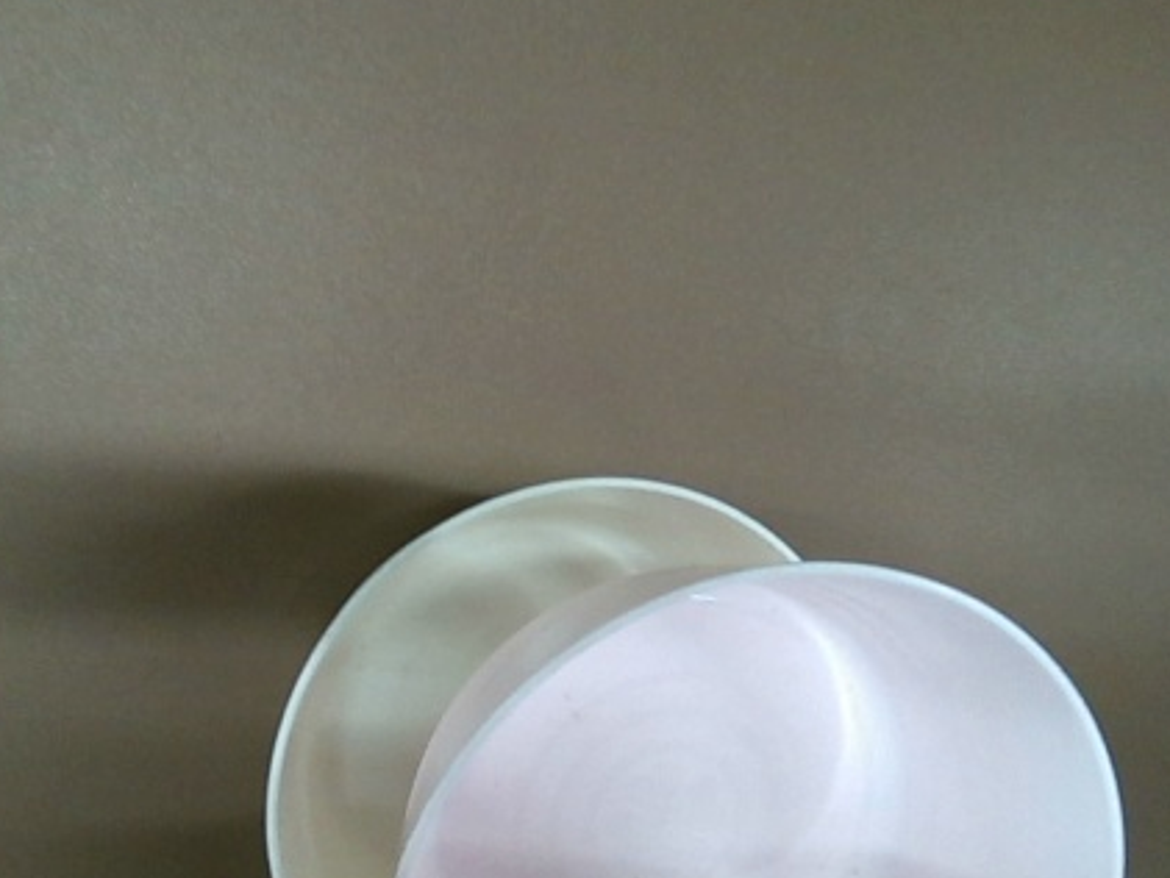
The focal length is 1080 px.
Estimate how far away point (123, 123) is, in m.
0.201
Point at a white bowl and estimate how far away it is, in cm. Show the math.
Location: (423, 643)
Opposite edges: (267, 833), (676, 487)
Apparent size = sqrt((676 - 267)^2 + (833 - 487)^2) = 536 px
True size: about 10.9 cm
Distance = focal length * true size / apparent size = 1080 * 10.9 / 536 = 22.0 cm
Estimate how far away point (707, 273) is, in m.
0.235
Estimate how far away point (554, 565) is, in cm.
22.7
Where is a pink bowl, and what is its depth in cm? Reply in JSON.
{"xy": [787, 848], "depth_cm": 20.4}
